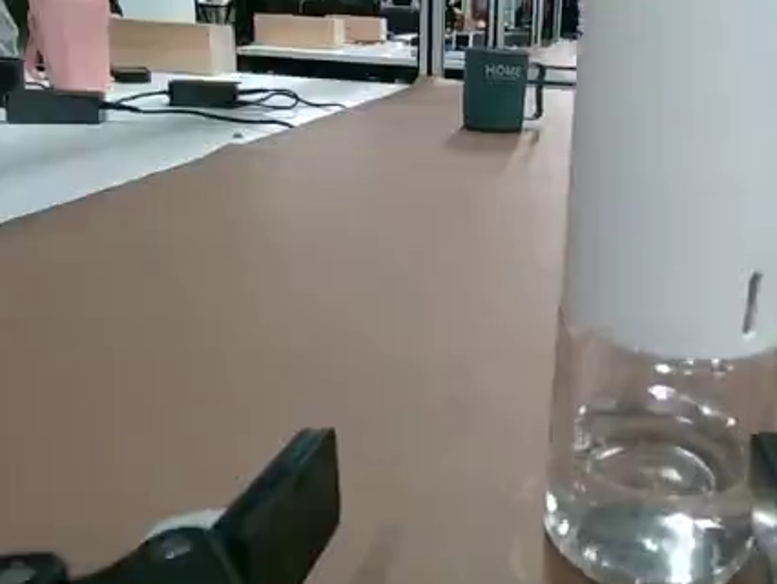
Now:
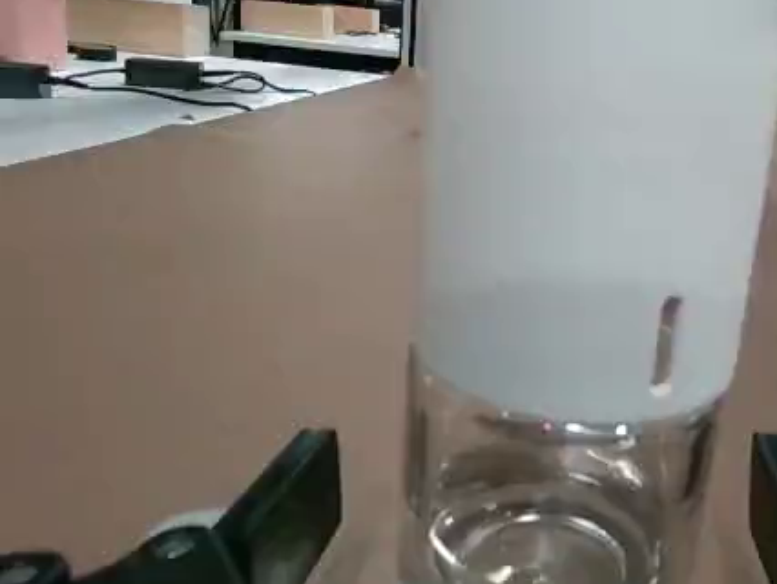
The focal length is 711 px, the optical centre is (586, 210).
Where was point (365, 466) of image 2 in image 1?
[488, 425]
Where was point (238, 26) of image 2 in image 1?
[252, 40]
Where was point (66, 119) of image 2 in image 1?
[128, 143]
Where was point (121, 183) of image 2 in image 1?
[206, 202]
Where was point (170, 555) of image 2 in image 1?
on the gripper
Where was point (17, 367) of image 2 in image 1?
[190, 359]
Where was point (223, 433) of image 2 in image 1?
[370, 404]
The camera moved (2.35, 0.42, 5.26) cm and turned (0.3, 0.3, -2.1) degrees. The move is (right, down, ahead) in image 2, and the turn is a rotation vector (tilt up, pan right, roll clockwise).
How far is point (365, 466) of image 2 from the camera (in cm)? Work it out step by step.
Same point in image 1: (488, 425)
Lens distortion: small
Corrected for the turn = (488, 425) rotated by (-0.3, -0.3, 2.1) degrees = (476, 425)
Parallax in x = 476 - 365 = 111 px
Pixels from centre = 476 - 586 = -110 px
Depth = (focal length · move right - pixels from centre · move ahead) / parallax = (711 · 2.35 - (-110) · 5.26) / 111 = (1670.85 - (-578.6)) / 111 = 2249.45 / 111 = 20.3 cm
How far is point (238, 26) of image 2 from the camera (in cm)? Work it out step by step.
Same point in image 1: (252, 40)
Lens distortion: small
Corrected for the turn = (252, 40) rotated by (-0.3, -0.3, 2.1) degrees = (254, 31)
Parallax in x = 254 - 238 = 16 px
Pixels from centre = 254 - 586 = -332 px
Depth = (focal length · move right - pixels from centre · move ahead) / parallax = (711 · 2.35 - (-332) · 5.26) / 16 = (1670.85 - (-1746.32)) / 16 = 3417.17 / 16 = 213.6 cm
